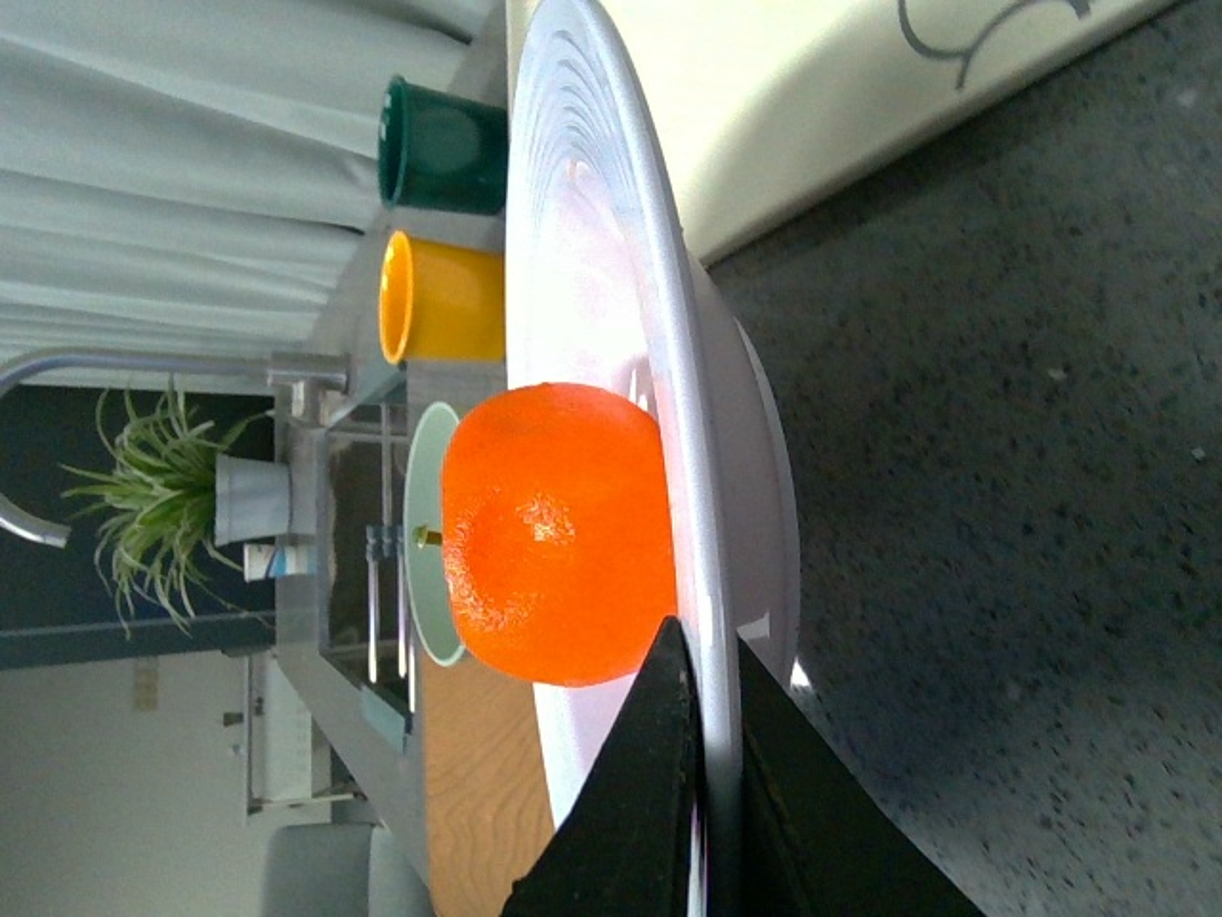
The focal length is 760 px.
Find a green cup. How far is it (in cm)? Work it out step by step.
Location: (443, 144)
Endpoints: (438, 208), (448, 96)
Apparent span = sqrt((448 - 438)^2 + (208 - 96)^2) = 112 px
Real span ≈ 6.3 cm
Depth = focal length * real span / apparent span = 760 * 6.3 / 112 = 42.8 cm
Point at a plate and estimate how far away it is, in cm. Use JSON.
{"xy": [613, 310], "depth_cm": 21.3}
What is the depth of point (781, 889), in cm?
6.4
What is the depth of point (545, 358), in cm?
24.6
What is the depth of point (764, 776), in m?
0.070
